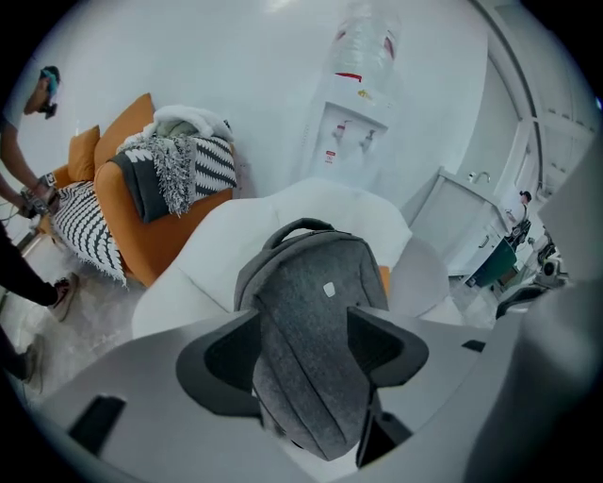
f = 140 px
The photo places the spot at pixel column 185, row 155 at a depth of 26.9 centimetres.
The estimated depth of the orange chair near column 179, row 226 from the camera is 30.3 centimetres.
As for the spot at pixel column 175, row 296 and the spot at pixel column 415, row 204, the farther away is the spot at pixel column 415, row 204.
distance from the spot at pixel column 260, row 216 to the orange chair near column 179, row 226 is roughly 22.6 centimetres
